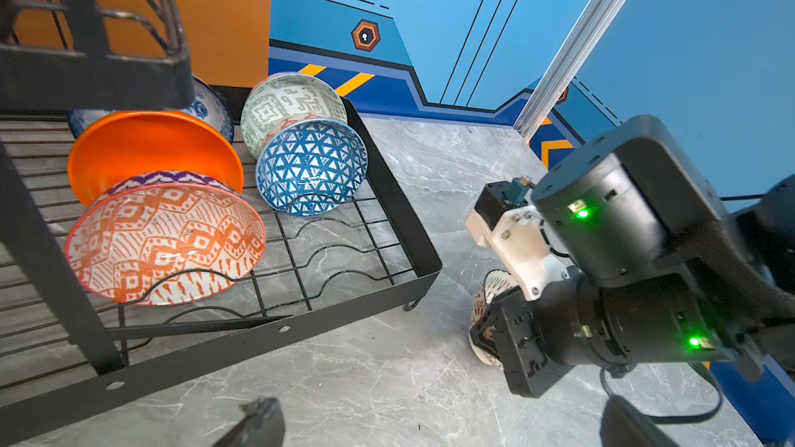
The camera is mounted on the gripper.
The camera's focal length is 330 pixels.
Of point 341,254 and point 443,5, point 443,5 is higher.
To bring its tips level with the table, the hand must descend 231 mm.
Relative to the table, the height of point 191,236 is 34 mm.
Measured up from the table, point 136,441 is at 0 mm.
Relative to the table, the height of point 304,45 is 77 mm.
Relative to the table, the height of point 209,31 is 73 mm.
